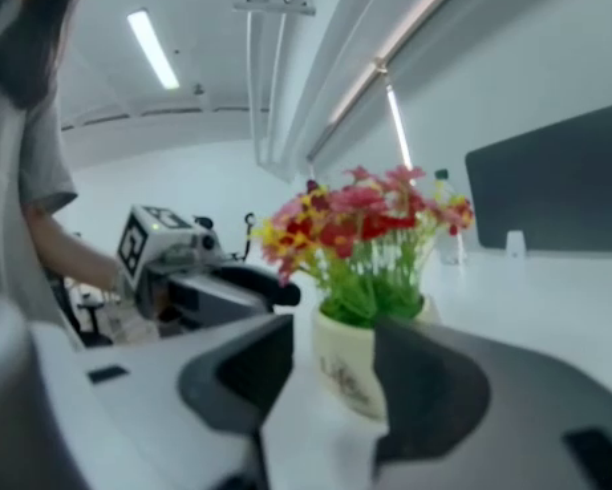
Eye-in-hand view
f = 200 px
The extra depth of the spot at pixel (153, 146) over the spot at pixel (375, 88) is 1.95 m.
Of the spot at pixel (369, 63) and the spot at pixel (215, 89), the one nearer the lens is the spot at pixel (369, 63).
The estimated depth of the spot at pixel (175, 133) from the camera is 3.00 m.
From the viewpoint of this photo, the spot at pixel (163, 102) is 2.75 m away.
